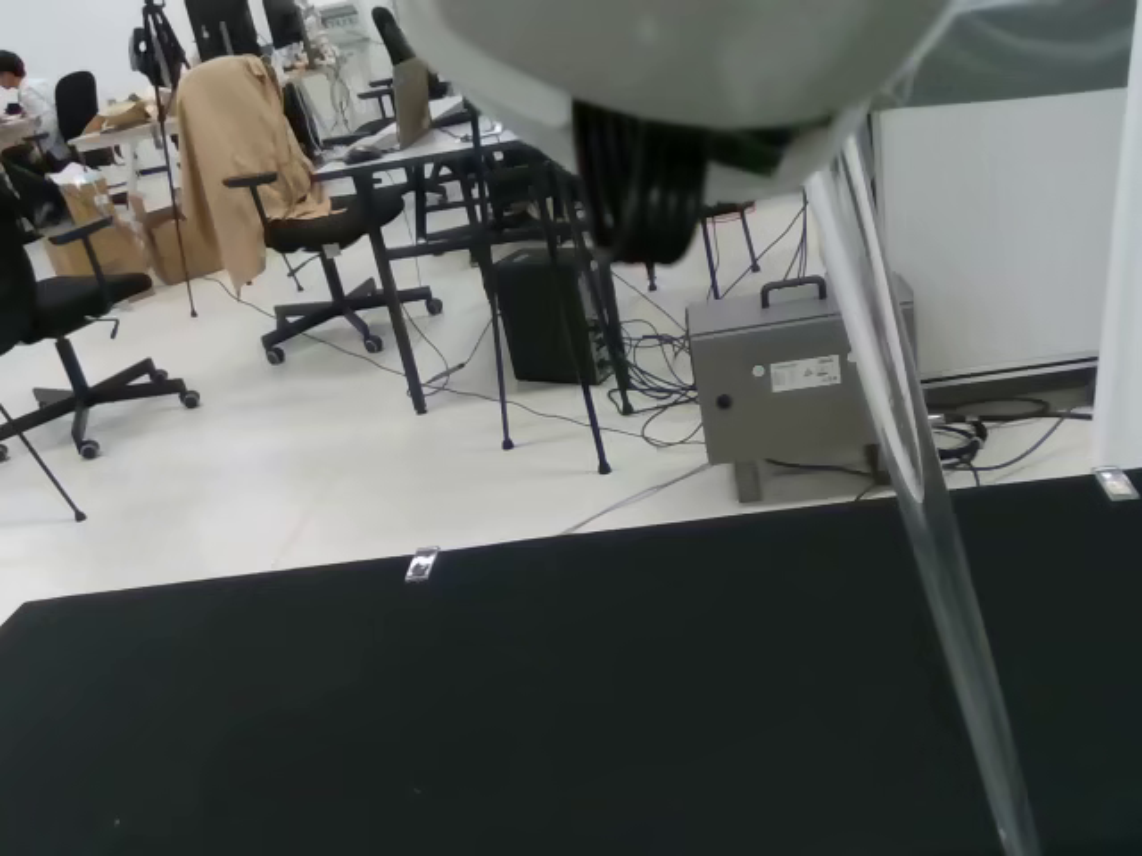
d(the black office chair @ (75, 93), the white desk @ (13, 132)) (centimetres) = 40.3
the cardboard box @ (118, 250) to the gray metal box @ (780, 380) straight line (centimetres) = 399.0
